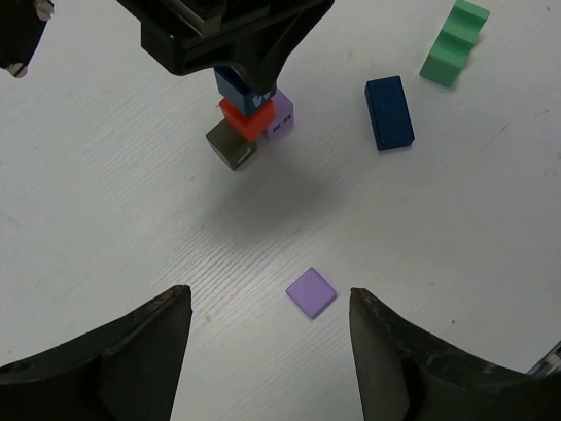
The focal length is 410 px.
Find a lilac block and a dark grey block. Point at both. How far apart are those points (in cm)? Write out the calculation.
Lilac block: pixel (309, 292), depth ≈ 32.5 cm
Dark grey block: pixel (230, 144), depth ≈ 32.7 cm
Offset across the image ≈ 13.6 cm
Depth offset = 32.7 − 32.5 = 0.2 cm
Straight-line distance = √(offset across the image² + depth offset²) = √(13.6² + 0.2²) = 13.6 cm
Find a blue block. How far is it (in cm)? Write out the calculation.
Position in the image: (385, 95)
Opposite edges: (381, 79), (397, 147)
Span in pixels = √((397 − 381)² + (147 − 79)²) = 70 px
Real span ≈ 6.2 cm
Distance = focal length × real span / span in pixels = 410 × 6.2 / 70 = 36.3 cm
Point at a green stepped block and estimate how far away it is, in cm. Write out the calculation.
Position in the image: (458, 36)
Opposite edges: (438, 35), (470, 51)
Span in pixels = √((470 − 438)² + (51 − 35)²) = 36 px
Real span ≈ 3.0 cm
Distance = focal length × real span / span in pixels = 410 × 3.0 / 36 = 34.2 cm
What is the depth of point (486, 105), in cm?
35.3
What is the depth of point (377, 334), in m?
0.104
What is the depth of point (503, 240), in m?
0.335
